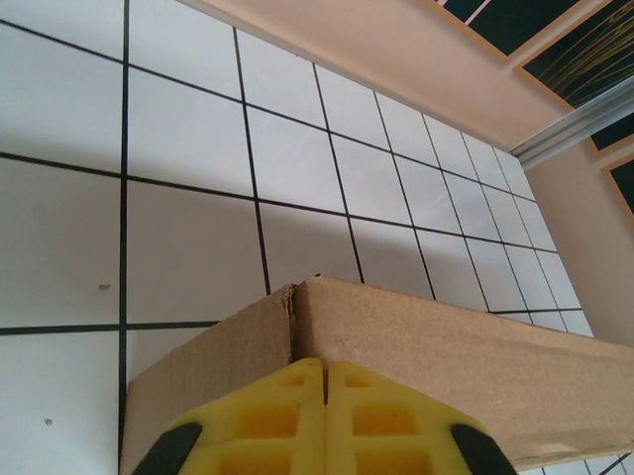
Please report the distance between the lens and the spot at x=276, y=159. Roughly 35.0 cm.
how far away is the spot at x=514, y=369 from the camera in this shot 14.9 cm or so.
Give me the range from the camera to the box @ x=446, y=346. The depth is 12.8 cm.
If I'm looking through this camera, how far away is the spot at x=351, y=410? Roughly 7.0 cm from the viewpoint.
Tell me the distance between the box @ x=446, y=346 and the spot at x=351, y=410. About 6.9 cm, straight-line.
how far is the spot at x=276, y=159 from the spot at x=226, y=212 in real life Close to 8.2 cm.
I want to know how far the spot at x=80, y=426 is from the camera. About 19.2 cm from the camera.
